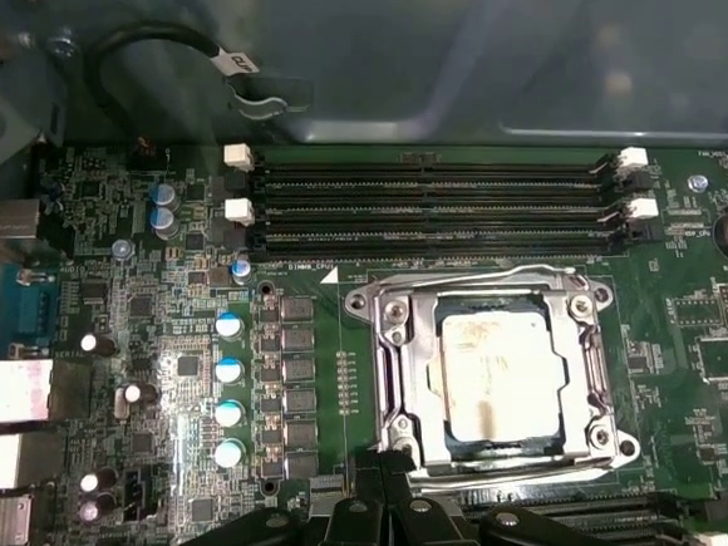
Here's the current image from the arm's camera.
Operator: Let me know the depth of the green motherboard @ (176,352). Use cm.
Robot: 16.6 centimeters
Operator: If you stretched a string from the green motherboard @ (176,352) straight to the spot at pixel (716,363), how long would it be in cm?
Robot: 20.0 centimeters
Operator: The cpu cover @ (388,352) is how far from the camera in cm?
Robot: 17.2 centimeters
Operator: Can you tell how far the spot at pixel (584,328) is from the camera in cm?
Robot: 18.3 centimeters
